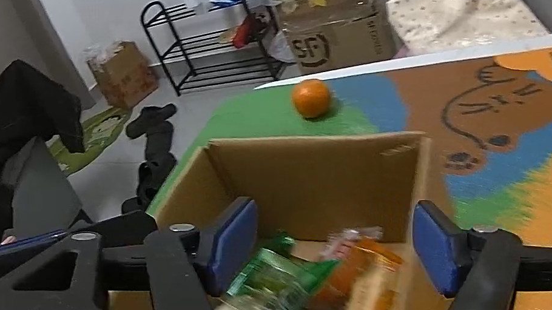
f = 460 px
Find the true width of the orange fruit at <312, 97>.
~1.6 in
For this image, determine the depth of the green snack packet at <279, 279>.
~9.9 in
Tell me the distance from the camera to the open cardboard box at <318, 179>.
~11.6 in
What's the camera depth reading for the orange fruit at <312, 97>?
~18.9 in
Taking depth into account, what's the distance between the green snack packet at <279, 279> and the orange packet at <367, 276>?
~2.1 in
